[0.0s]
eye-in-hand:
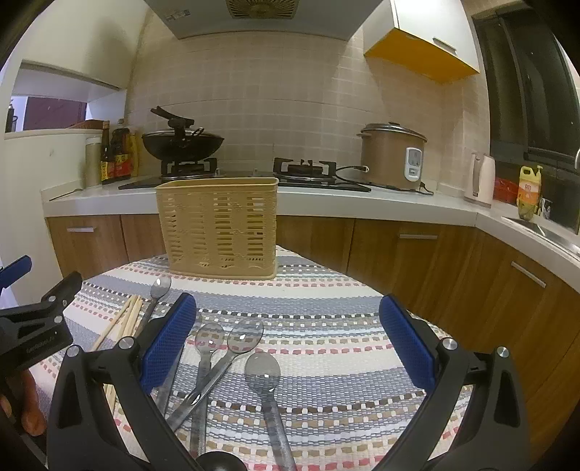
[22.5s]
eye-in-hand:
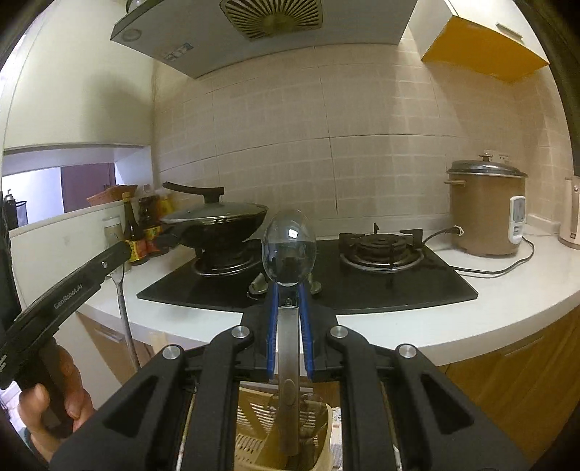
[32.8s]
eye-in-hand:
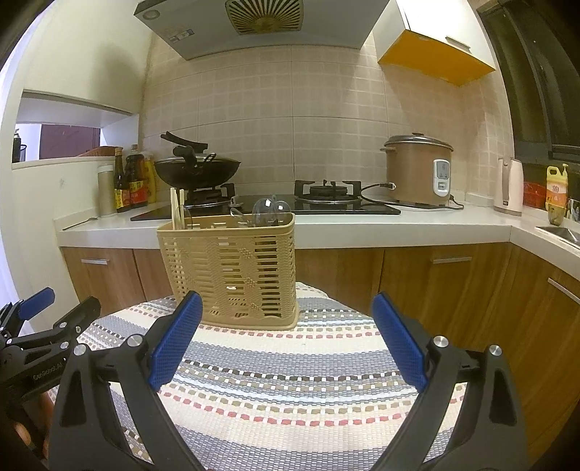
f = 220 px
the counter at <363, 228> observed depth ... 16.4 inches.
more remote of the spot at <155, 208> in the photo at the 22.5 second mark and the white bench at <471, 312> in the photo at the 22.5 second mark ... The spot at <155, 208> in the photo at the 22.5 second mark.
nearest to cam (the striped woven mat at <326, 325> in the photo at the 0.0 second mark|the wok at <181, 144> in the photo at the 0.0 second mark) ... The striped woven mat.
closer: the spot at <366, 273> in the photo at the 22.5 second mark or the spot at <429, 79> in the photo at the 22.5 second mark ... The spot at <366, 273> in the photo at the 22.5 second mark.
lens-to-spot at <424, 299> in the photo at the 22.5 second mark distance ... 12.4 inches.
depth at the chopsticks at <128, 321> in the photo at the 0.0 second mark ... 8.6 inches.
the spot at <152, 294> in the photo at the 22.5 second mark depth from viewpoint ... 17.5 inches.
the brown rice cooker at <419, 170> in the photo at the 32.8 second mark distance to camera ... 24.8 inches.
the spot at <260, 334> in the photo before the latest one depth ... 3.2 inches.
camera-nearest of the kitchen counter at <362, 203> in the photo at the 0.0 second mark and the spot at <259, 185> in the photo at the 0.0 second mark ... The spot at <259, 185> in the photo at the 0.0 second mark.
